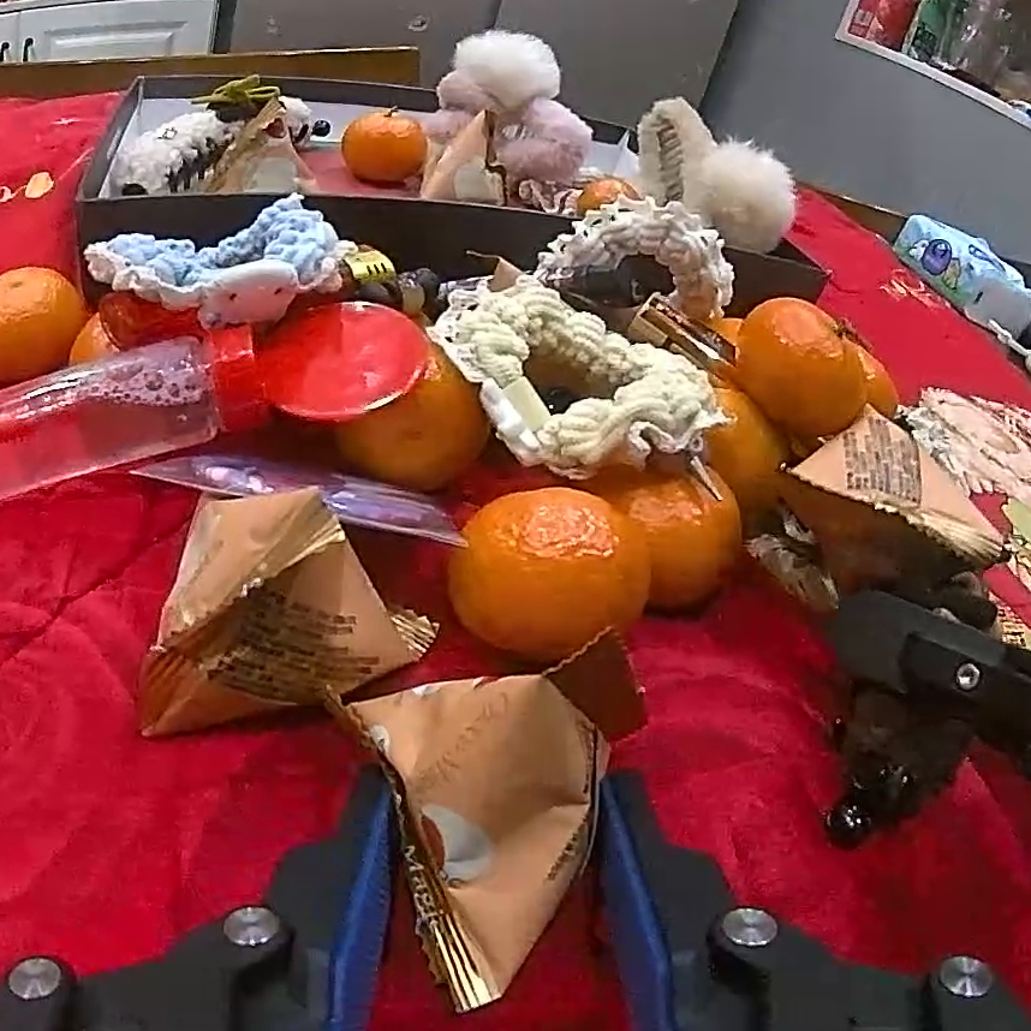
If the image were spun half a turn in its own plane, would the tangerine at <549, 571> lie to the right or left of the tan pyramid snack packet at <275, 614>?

left

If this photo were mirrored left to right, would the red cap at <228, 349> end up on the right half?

yes

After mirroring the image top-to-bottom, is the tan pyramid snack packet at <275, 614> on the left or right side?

left

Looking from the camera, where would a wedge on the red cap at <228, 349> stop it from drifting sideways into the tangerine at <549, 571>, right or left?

right

